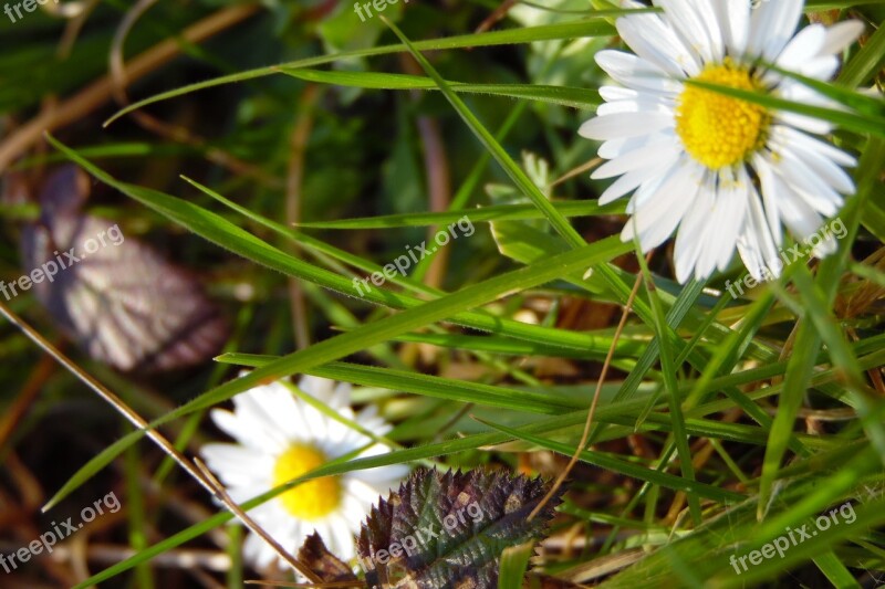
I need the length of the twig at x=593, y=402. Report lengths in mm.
24

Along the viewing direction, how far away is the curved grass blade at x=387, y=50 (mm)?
106

